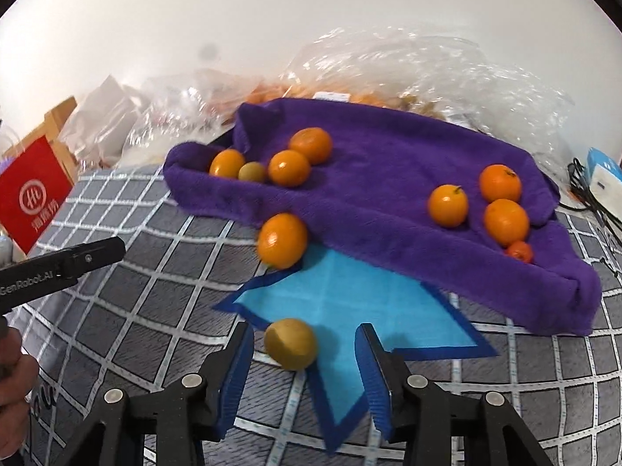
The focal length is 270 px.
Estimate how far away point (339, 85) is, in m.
0.33
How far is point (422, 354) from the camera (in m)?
0.13
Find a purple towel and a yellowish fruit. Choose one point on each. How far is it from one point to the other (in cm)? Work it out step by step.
Purple towel: pixel (373, 157), depth ~ 25.7 cm
Yellowish fruit: pixel (290, 339), depth ~ 12.4 cm
Offset across the image ~ 16.3 cm
Depth offset = 25.7 - 12.4 = 13.3 cm
Distance = sqrt(offset across the image**2 + depth offset**2) = sqrt(16.3**2 + 13.3**2) = 21.0 cm
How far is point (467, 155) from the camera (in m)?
0.25
